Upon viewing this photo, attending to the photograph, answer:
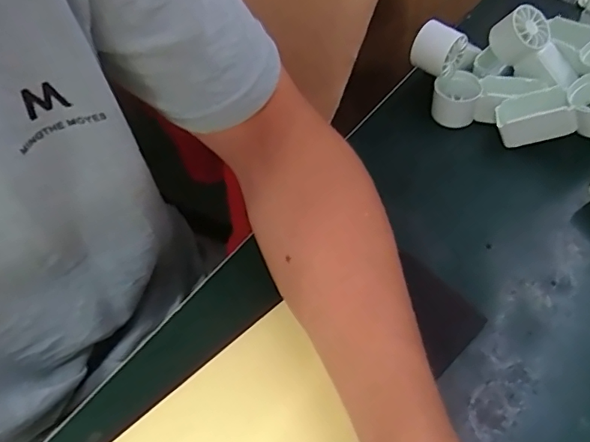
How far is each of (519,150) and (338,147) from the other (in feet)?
0.56

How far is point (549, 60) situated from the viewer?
0.39 metres

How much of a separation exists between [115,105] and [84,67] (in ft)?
0.09

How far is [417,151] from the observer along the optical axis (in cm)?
41.2

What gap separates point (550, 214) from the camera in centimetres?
36.1

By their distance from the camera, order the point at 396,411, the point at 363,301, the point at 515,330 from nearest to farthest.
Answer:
the point at 396,411, the point at 363,301, the point at 515,330

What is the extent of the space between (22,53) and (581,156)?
1.243ft

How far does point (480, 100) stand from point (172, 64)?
25.7 centimetres

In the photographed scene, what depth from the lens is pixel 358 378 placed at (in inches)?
10.00

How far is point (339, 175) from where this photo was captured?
314 millimetres

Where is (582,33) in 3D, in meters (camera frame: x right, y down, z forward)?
(0.238, -0.156, 0.385)

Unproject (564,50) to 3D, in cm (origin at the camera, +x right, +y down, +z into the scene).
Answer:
(22.3, -14.1, 38.5)

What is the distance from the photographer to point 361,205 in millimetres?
304

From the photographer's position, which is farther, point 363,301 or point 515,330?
point 515,330

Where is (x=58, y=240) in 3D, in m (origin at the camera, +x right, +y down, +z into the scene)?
(-0.135, 0.010, 0.312)

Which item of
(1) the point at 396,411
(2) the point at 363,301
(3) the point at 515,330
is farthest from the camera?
(3) the point at 515,330

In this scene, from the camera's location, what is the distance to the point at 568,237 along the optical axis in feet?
1.13

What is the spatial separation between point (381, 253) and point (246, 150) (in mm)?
112

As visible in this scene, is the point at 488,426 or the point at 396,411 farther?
the point at 488,426

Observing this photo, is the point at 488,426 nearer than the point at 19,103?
No

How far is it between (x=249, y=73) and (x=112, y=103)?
2.94 inches

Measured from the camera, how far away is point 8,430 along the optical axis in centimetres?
31.2

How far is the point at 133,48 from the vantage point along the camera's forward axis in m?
0.26
